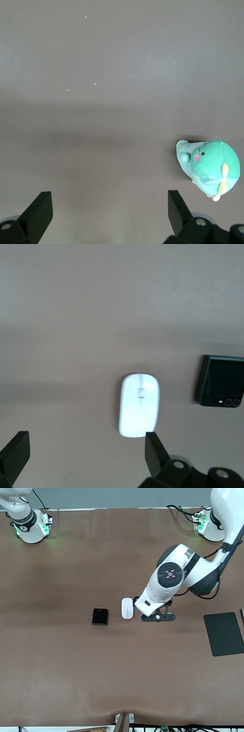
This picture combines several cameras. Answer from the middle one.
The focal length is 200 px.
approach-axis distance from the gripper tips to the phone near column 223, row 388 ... 146 mm
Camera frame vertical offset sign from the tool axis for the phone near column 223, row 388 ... up
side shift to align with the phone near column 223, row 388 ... 206 mm to the right
